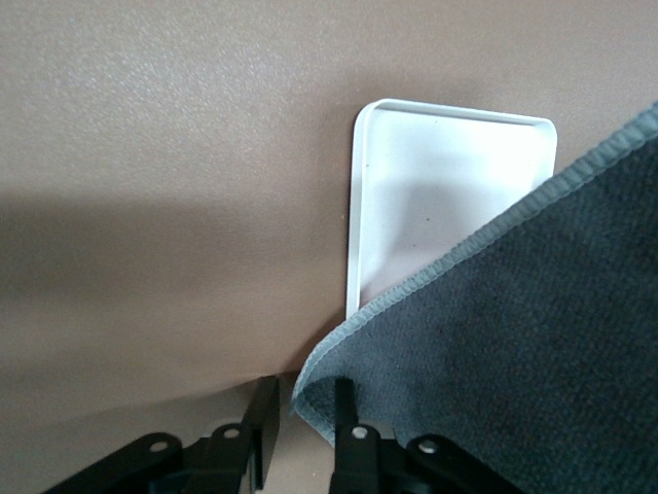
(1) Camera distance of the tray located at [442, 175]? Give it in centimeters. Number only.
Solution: 16.8
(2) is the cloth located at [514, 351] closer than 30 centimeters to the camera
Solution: yes
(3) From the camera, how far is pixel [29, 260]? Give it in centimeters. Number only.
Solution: 11.1
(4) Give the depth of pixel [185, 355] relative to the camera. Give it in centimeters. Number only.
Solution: 13.6
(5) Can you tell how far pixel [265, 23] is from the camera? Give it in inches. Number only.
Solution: 5.0
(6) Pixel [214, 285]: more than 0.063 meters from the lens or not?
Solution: yes
